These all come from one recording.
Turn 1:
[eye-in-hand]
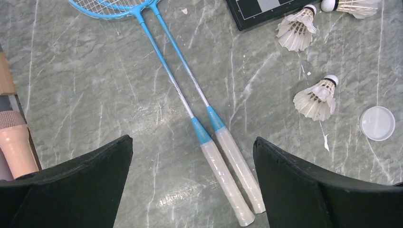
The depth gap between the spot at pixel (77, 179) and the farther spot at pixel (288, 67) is 0.30m.
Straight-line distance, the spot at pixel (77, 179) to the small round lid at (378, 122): 0.50m.
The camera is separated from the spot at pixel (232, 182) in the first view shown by 0.35m.
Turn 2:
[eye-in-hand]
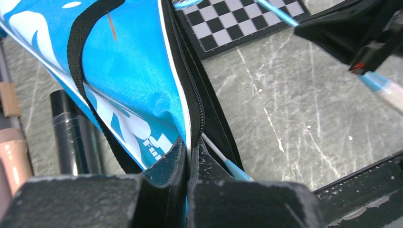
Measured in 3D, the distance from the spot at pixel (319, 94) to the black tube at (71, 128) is 0.55m.
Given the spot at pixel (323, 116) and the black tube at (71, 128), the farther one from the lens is the spot at pixel (323, 116).
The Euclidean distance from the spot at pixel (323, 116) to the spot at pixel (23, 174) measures 0.66m.
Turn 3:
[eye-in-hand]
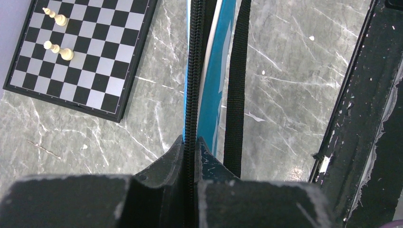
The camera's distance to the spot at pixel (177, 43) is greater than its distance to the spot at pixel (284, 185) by 0.39m.
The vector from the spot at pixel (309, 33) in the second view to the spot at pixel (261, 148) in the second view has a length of 0.27m.
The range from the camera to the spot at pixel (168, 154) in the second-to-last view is 0.10m.
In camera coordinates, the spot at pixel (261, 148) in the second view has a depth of 0.46m.
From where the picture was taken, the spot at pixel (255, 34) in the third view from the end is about 0.38m away.
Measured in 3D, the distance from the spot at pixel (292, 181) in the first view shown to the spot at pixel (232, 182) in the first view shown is 0.28m.
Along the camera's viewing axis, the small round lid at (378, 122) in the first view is 0.39m out.
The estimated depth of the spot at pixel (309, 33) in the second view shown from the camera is 0.26m.
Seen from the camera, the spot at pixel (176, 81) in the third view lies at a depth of 0.42m.
